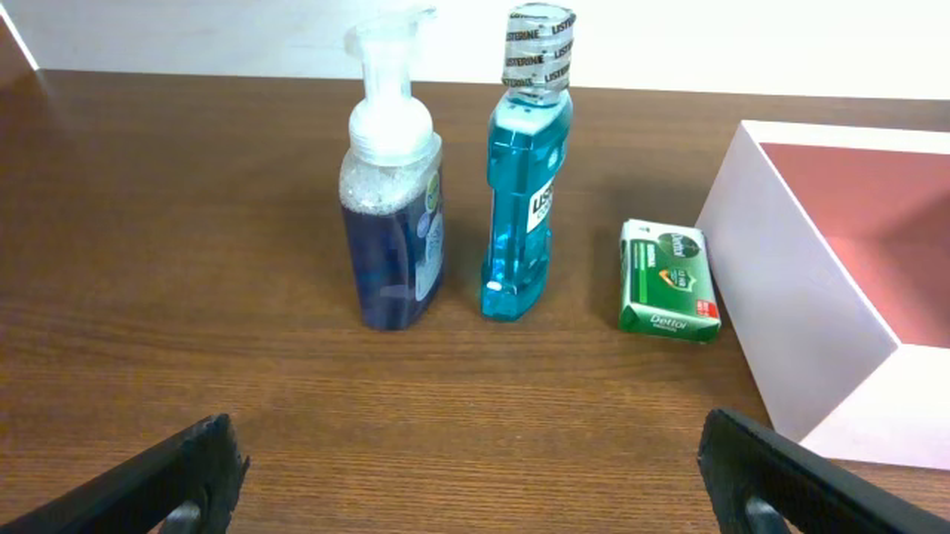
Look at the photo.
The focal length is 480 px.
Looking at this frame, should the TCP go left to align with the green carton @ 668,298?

no

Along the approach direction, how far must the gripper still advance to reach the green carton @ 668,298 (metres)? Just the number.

0.182

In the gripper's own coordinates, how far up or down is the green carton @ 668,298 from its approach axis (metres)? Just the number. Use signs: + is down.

0.072

